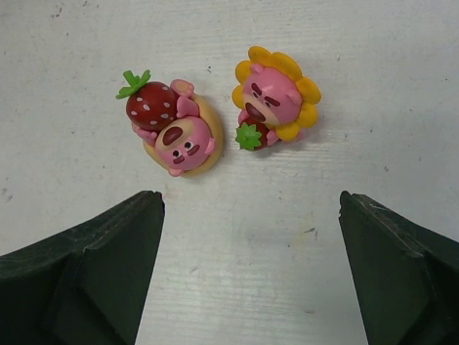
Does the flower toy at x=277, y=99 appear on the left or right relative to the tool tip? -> Right.
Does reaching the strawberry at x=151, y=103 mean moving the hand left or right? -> Left.
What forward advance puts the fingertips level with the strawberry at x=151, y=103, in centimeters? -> 7.8 centimeters.
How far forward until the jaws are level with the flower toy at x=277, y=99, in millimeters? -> 68 millimeters.
